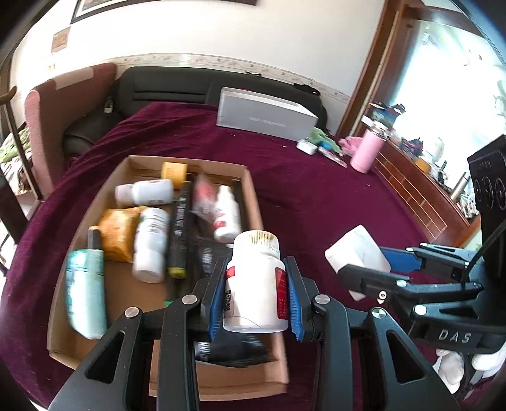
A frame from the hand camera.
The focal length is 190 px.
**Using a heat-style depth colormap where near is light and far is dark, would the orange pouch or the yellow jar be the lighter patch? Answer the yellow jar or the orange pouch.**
The orange pouch.

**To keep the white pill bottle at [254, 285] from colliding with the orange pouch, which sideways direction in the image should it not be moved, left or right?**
Left.

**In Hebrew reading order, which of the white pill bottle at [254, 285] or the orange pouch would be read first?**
The white pill bottle.

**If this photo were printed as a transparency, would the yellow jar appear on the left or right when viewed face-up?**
Left.

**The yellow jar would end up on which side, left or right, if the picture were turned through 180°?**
Right.

